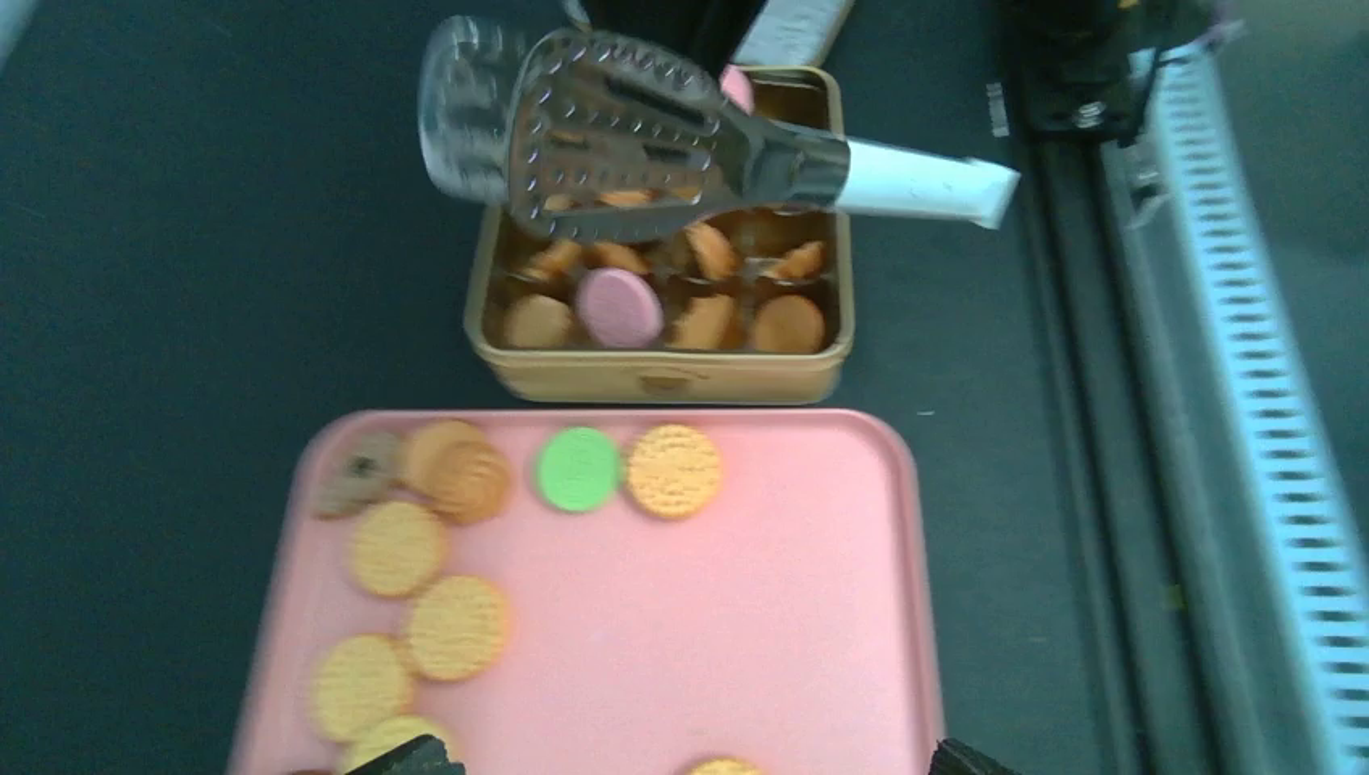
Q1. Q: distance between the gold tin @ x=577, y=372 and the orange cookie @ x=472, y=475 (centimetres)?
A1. Around 7.3 centimeters, point to point.

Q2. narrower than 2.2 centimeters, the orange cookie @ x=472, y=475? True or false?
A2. False

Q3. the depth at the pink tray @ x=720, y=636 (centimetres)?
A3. Depth: 32.7 centimeters.

